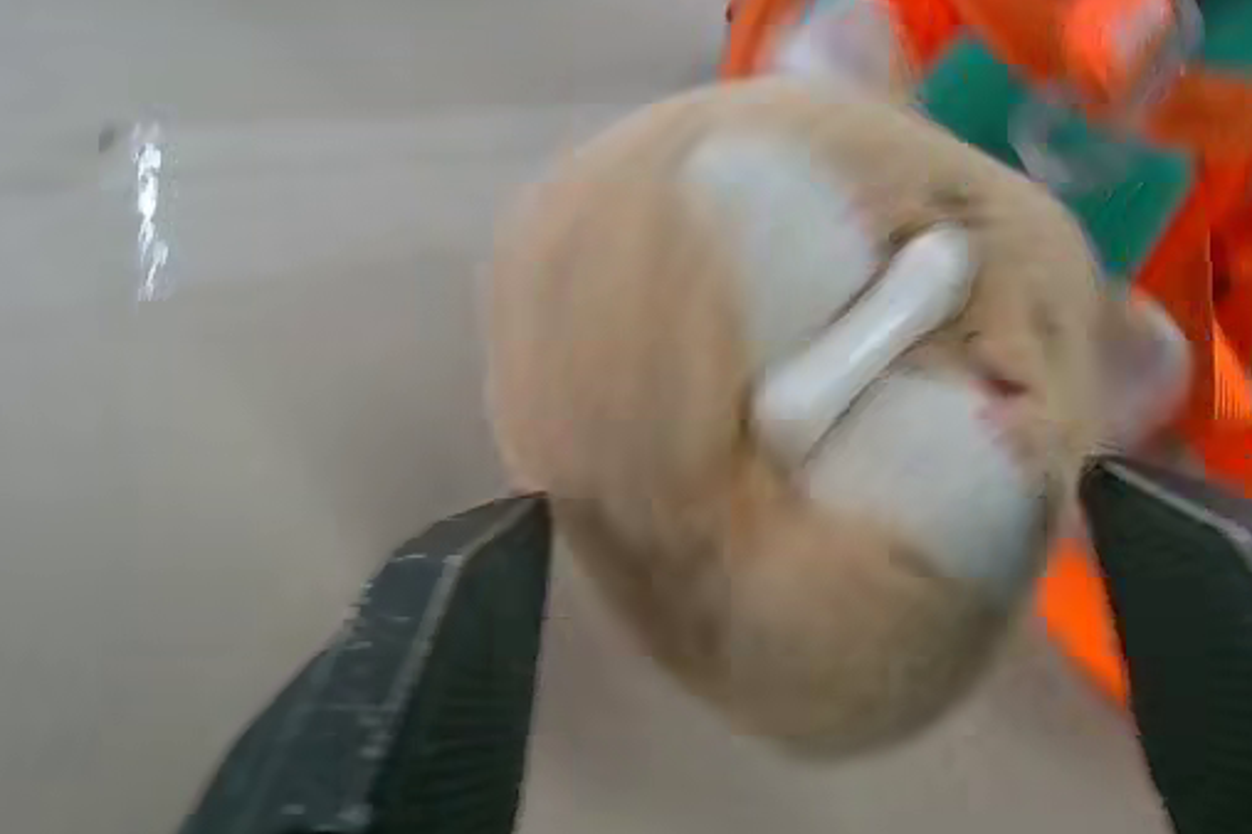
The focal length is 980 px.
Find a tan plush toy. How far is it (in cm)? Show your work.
Location: (816, 361)
Endpoints: (579, 153), (1026, 600)
Apparent size = sqrt((1026 - 579)^2 + (600 - 153)^2) = 632 px
Physical size ≈ 6.5 cm
Distance from the camera = focal length * physical size / apparent size = 980 * 6.5 / 632 = 10.1 cm
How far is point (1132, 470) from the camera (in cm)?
10.0
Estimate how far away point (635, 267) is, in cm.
9.8
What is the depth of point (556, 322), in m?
0.100
